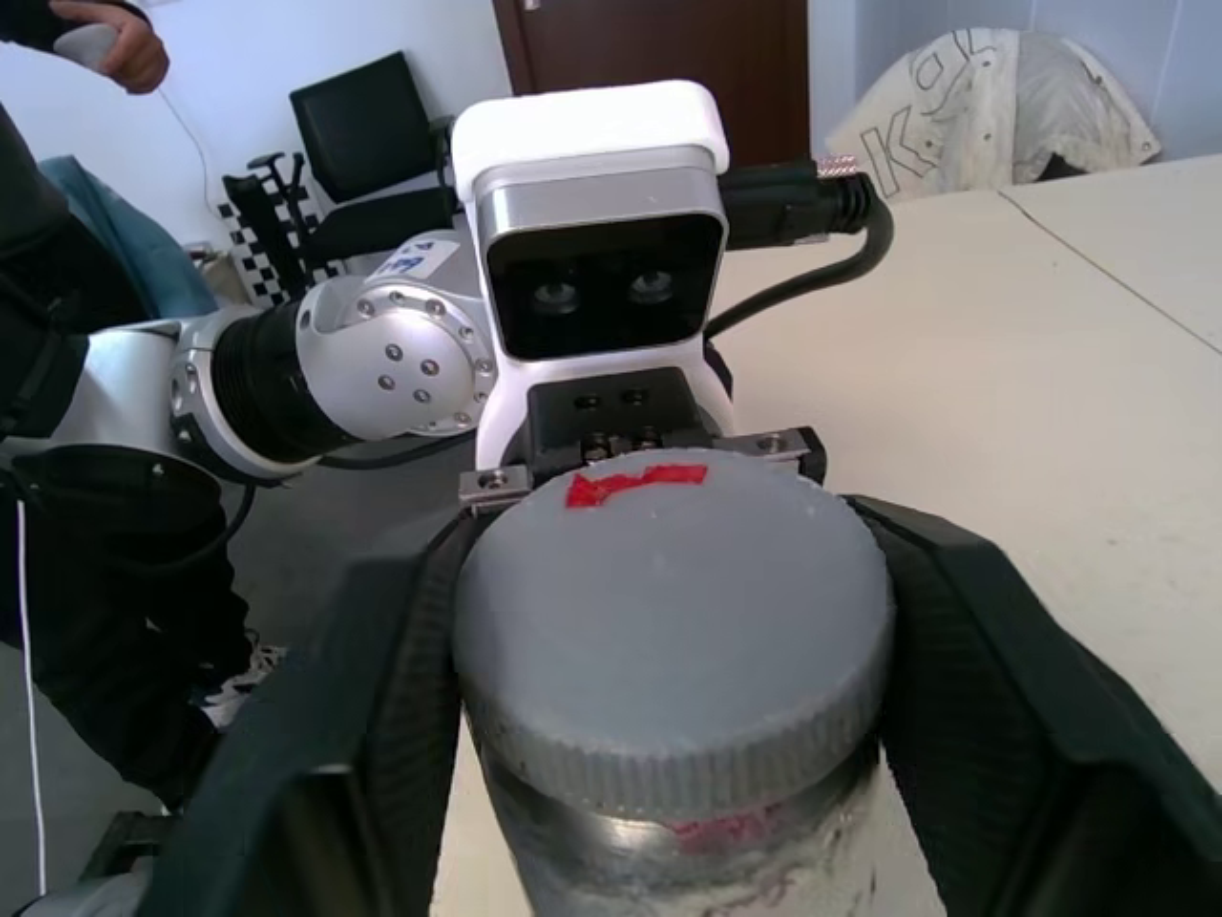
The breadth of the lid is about 2 inches.
